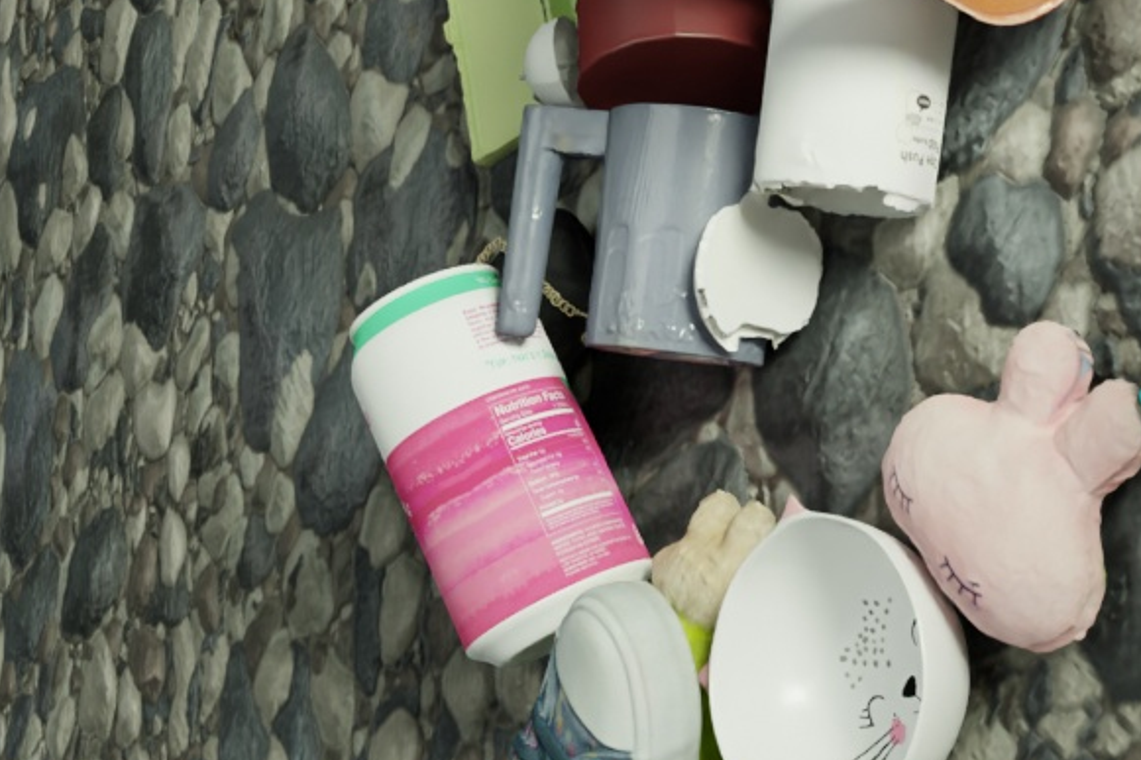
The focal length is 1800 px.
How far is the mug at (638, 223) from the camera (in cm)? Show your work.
Endpoints: (514, 187), (750, 187)
True size ≈ 10.4 cm
Apparent size = 750 − 514 = 236 px
Distance = focal length × true size ÷ apparent size = 1800 × 10.4 ÷ 236 = 79.3 cm
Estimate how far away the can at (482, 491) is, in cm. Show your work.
Endpoints: (403, 285), (556, 631)
True size ≈ 17.0 cm
Apparent size = √((556 − 403)² + (631 − 285)²) = 378 px
Distance = focal length × true size ÷ apparent size = 1800 × 17.0 ÷ 378 = 81.0 cm
